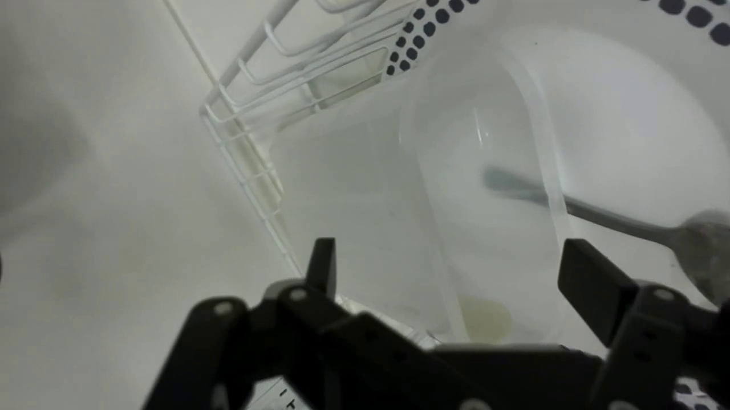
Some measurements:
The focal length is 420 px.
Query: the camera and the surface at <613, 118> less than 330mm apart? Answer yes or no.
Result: Yes.
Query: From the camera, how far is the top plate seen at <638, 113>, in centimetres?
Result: About 18.7cm.
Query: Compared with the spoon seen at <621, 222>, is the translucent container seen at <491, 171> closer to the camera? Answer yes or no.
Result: No.
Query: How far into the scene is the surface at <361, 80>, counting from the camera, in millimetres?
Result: About 379mm.
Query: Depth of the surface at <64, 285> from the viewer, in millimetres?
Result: About 296mm.
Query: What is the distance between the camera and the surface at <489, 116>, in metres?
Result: About 0.245m.
